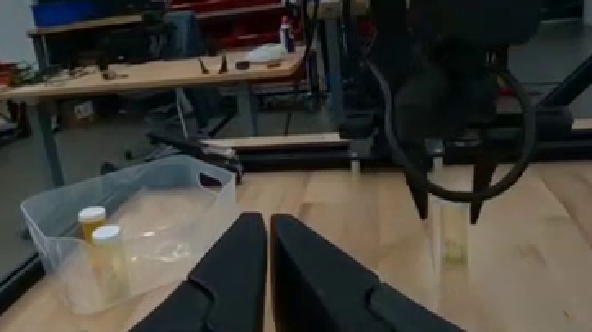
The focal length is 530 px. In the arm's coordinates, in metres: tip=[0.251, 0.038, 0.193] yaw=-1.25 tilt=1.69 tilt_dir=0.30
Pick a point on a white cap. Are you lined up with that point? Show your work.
White cap: at (108, 234)
Where the gripper would land if lowered vertically: below the image
Error right in the image ≈ -0.132 m
Error up in the image ≈ 0.343 m
Image right, in the arm's axes = (cos(yaw), sin(yaw)) = (cos(-1.25), sin(-1.25)) = (0.315, -0.949)
Image up, in the arm's axes = (-sin(yaw), cos(yaw)) = (0.949, 0.315)
Move = error right × image right + error up × image up = -0.132 × (0.315, -0.949) + 0.343 × (0.949, 0.315) = (0.284, 0.233) m
Target = tip + move = (0.251, 0.038) + (0.284, 0.233) = (0.535, 0.271) m
Length of the move = √(0.284² + 0.233²) = 0.367 m
Lined up (within 0.02 m)? 0.367 ≥ 0.02, so no
